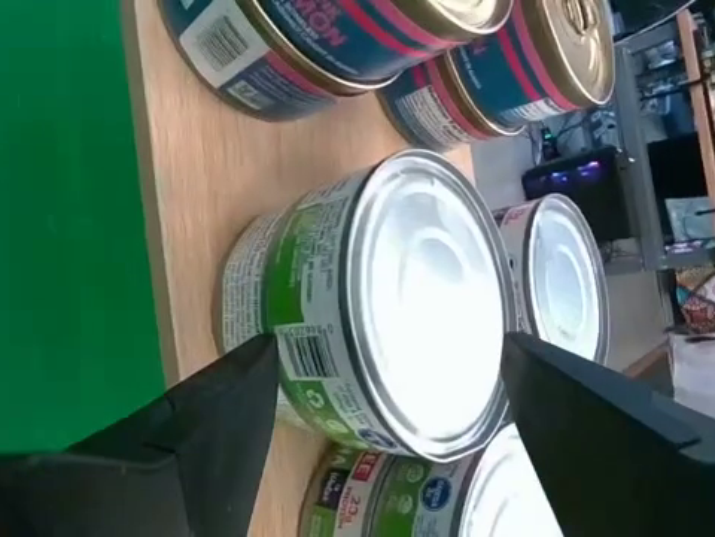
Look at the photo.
Prompt: how far is it the green-labelled tin at pixel (365, 305) to the spot at pixel (602, 151)
Give it in millimeters.
Response: 2622 millimetres

Prompt: What depth does the camera see the green-labelled tin at pixel (365, 305) at? Give it in millimeters.
Response: 115 millimetres

Prompt: What depth would a depth sensor at the camera report for the spot at pixel (167, 73)? Give it in millimeters.
Response: 155 millimetres

Prompt: Determine whether the spot at pixel (560, 206) is positioned at a distance of less than 100 millimetres from the camera. (yes/no)
Response: no

Prompt: Does the spot at pixel (528, 41) fall at a range of less than 440 millimetres from the camera? (yes/no)
Response: yes

